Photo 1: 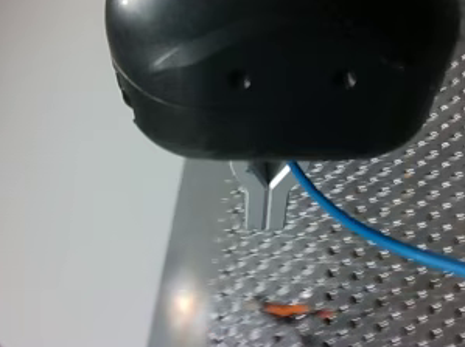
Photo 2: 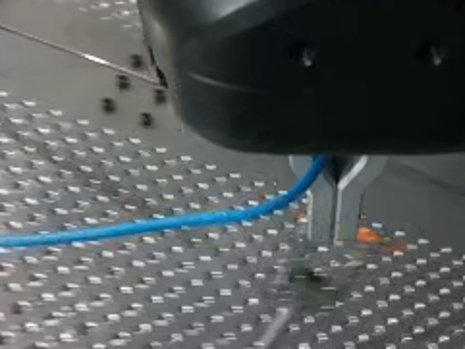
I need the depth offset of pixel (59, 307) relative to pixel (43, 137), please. I'd say -7.8 centimeters.
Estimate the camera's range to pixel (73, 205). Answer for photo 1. Roughly 48.7 centimeters from the viewpoint.
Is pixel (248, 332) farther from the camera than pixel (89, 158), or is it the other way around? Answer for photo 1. Pixel (89, 158) is deeper.
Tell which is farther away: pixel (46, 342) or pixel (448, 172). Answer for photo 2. Pixel (448, 172) is deeper.
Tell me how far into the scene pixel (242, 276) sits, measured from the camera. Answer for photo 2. About 39.8 centimeters from the camera.
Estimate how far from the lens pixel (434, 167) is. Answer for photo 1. Roughly 42.6 centimeters.
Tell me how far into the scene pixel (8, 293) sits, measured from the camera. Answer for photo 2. Pixel (8, 293) sits about 35.7 centimeters away.
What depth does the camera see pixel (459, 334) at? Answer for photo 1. Roughly 36.5 centimeters.
